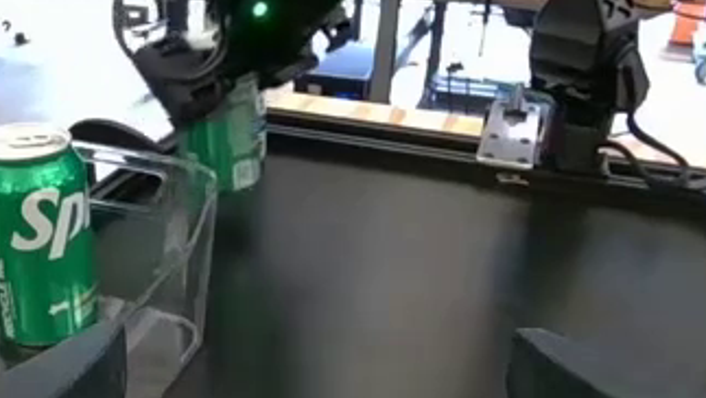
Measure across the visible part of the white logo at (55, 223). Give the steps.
Real size ≈ 3.4 cm
Edge pixels: (22, 214), (81, 230)
Size in the image = √((81 − 22)² + (230 − 214)²) = 61 px
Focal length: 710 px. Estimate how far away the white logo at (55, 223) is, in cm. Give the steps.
Depth = focal length × real size ÷ size in the image = 710 × 3.4 ÷ 61 = 39.6 cm
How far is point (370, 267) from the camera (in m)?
0.527
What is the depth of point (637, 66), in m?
0.602
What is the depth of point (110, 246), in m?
0.545
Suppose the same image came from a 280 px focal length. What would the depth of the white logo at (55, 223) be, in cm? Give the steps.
Depth = focal length × real size ÷ size in the image = 280 × 3.4 ÷ 61 = 15.6 cm
